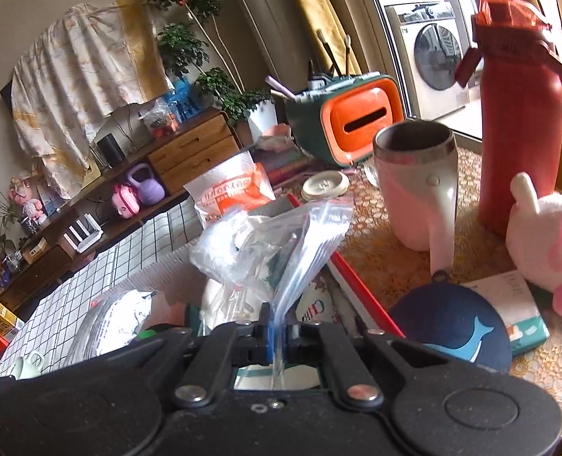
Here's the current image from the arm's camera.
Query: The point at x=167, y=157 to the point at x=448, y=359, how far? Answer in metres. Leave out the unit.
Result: 1.76
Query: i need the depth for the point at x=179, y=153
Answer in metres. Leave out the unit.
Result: 1.62
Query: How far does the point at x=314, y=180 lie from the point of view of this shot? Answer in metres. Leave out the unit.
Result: 0.53
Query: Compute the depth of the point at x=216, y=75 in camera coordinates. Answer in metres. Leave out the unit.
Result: 1.62
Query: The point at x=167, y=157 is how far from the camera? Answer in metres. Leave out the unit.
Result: 1.61
